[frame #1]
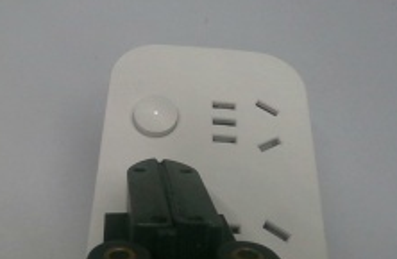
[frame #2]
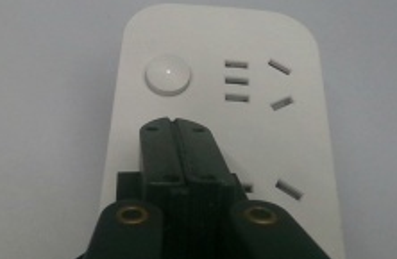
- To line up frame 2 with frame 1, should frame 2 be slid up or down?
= down
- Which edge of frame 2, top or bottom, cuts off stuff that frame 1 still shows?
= top
